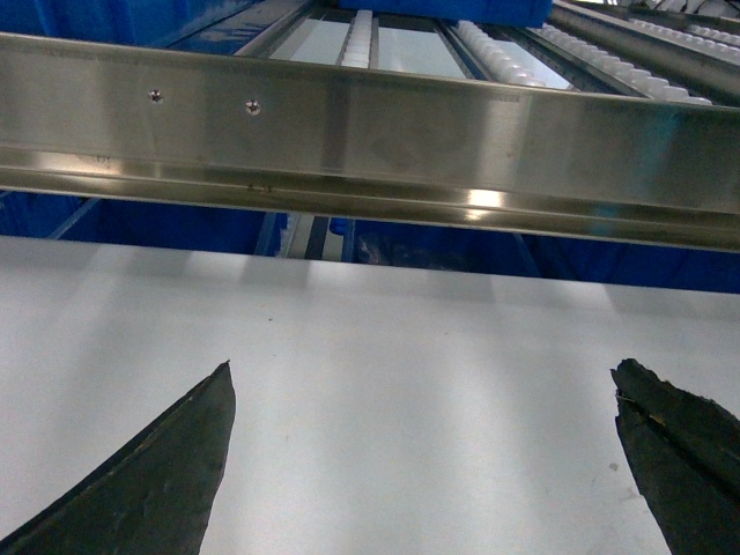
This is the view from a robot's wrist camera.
[request] how much to move the arm left or right and up or down so it lines up with the shiny steel rail at (286, 127)
A rough figure will do.
[reply] Left: 0.06 m / up: 0.01 m.
[request] Approach-axis distance from fingertips to the shiny steel rail at (286, 127), please. A rough figure will do.
[reply] 0.22 m.
